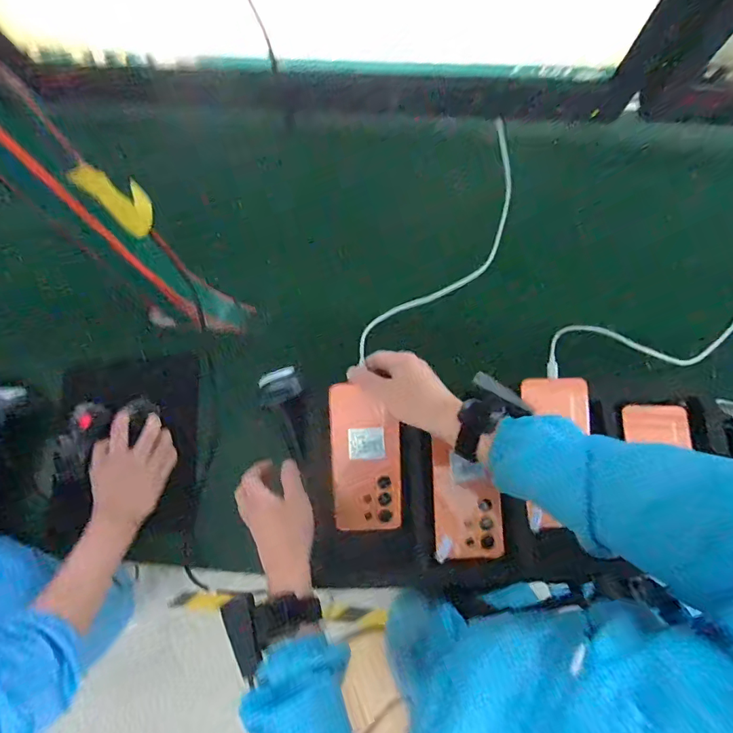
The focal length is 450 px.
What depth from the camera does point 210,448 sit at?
25.81 inches

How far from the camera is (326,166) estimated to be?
55.0 cm

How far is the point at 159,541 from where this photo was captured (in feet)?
2.008

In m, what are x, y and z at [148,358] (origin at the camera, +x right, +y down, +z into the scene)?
(-0.326, -0.013, 0.679)

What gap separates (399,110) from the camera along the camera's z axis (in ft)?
1.604

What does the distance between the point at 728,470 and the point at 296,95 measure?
0.538m

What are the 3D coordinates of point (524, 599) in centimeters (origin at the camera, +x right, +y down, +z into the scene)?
(16.0, 23.5, 45.6)

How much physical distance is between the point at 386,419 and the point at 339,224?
263 mm

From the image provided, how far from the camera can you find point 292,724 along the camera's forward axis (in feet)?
1.154

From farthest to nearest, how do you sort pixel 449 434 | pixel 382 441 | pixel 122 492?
pixel 122 492 → pixel 382 441 → pixel 449 434

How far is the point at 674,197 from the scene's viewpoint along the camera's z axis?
483 millimetres

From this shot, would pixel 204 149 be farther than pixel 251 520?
Yes

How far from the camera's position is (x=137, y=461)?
0.594m

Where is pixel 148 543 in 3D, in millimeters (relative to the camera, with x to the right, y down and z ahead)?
(-292, 236, 606)

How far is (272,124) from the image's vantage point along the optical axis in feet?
1.740

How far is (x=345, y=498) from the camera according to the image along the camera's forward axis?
517 millimetres

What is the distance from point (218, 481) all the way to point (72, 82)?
50.3 centimetres

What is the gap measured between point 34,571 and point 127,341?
1.034 ft

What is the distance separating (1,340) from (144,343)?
183 mm

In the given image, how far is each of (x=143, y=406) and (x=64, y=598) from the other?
0.802 feet

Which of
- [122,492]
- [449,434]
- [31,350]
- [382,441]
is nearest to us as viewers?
[449,434]

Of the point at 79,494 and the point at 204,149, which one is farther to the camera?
the point at 79,494

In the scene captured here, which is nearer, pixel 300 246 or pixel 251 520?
pixel 251 520
